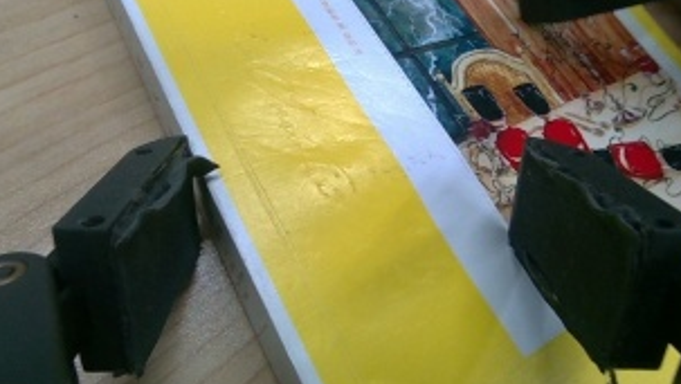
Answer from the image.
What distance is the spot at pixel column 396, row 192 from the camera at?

4.2 inches, roughly.

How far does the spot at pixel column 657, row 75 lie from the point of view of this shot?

5.7 inches.

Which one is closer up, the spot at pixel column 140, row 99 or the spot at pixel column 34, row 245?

The spot at pixel column 34, row 245 is in front.

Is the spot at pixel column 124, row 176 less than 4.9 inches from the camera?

yes

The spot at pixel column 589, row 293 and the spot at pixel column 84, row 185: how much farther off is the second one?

The spot at pixel column 84, row 185 is farther by 1.0 inches.

